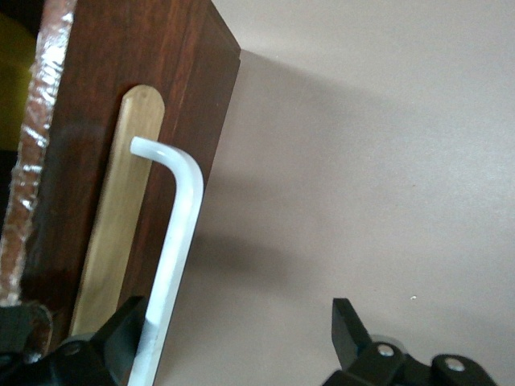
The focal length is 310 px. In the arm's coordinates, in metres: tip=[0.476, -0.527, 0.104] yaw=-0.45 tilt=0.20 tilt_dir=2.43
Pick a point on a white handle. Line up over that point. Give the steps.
White handle: pixel (185, 169)
Spot straight below the gripper: (273, 262)
Gap right in the picture ≈ -0.012 m
Gap up in the picture ≈ 0.075 m
Picture right, in the arm's axes = (cos(yaw), sin(yaw)) = (cos(-0.45), sin(-0.45)) = (0.900, -0.435)
Picture up, in the arm's axes = (-sin(yaw), cos(yaw)) = (0.435, 0.900)
Move = gap right × picture right + gap up × picture up = -0.012 × (0.900, -0.435) + 0.075 × (0.435, 0.900) = (0.022, 0.073) m
Goal = tip + move = (0.476, -0.527) + (0.022, 0.073) = (0.498, -0.454) m
Distance to move = √(0.022² + 0.073²) = 0.076 m
Lined up before the move (within 0.02 m)? 0.076 ≥ 0.02, so no
